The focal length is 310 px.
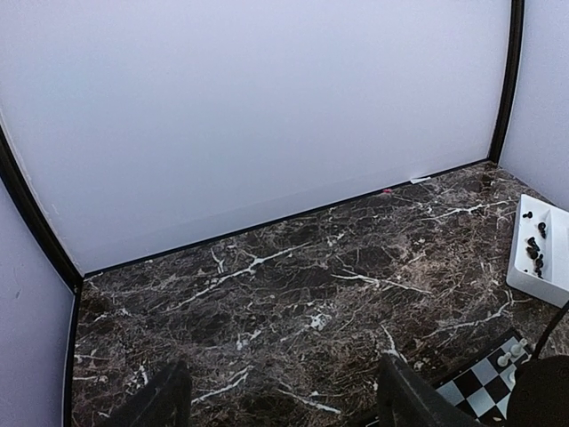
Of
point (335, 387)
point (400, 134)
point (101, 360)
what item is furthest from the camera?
point (400, 134)

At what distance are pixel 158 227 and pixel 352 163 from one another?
424mm

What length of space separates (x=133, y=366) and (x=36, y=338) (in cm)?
18.3

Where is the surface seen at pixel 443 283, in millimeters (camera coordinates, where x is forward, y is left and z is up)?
(448, -276, -114)

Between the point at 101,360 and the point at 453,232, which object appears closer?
the point at 101,360

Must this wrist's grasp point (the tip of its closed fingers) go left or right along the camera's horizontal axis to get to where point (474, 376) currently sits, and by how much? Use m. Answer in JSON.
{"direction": "right", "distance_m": 0.252}

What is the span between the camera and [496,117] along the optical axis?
0.722 m

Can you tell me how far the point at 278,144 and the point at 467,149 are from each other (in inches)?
22.68

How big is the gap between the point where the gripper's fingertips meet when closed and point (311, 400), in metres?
0.299

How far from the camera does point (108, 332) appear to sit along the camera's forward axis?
429 mm

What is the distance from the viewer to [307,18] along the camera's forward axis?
443mm

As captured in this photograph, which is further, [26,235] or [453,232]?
[453,232]

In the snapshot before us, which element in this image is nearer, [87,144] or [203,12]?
[203,12]

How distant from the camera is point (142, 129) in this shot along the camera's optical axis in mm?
460

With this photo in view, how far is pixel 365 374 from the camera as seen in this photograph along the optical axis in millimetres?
349

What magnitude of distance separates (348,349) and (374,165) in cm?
42.5

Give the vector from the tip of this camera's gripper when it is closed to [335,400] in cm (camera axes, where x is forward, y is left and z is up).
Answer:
(23.4, -7.0, -17.7)

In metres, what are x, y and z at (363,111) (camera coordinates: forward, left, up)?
(0.579, -0.174, 0.208)

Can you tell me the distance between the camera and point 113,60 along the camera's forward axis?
0.383m

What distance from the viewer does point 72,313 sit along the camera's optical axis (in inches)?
19.97

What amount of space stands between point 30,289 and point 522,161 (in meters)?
1.236

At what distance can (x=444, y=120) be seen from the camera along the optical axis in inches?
26.02

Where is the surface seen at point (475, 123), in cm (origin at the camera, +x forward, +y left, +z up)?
(70.2, -55.2, 25.5)

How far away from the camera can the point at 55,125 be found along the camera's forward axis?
0.398 metres

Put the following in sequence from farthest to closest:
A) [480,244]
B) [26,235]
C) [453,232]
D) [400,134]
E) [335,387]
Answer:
1. [400,134]
2. [453,232]
3. [480,244]
4. [26,235]
5. [335,387]

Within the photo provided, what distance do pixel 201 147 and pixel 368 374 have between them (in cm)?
44.4

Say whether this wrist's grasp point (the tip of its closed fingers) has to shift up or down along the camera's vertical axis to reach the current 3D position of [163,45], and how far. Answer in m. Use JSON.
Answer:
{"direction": "up", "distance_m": 0.313}
